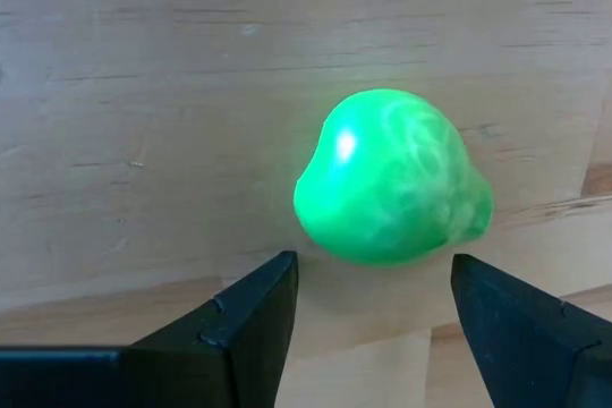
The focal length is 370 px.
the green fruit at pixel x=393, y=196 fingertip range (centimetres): 4
